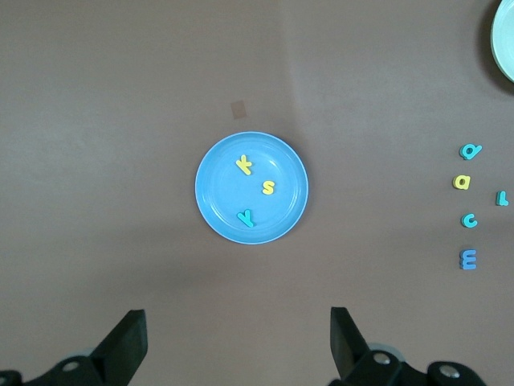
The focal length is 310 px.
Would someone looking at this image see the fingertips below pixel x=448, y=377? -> no
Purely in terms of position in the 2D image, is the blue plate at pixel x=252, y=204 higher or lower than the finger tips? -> higher
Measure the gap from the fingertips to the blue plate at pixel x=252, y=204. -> about 40.3 cm
